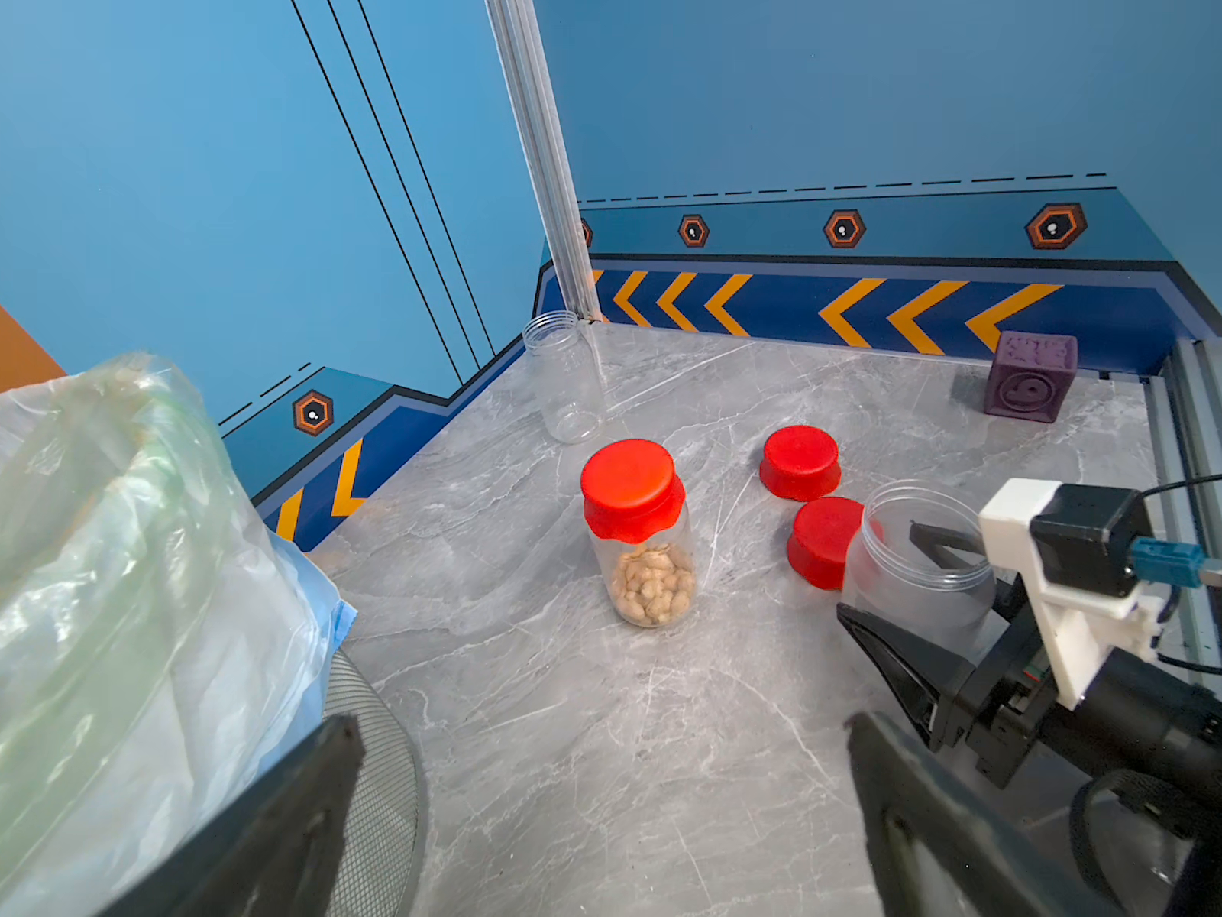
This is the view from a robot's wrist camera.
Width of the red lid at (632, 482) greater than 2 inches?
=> Yep.
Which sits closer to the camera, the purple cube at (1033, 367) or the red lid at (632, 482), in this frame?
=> red lid
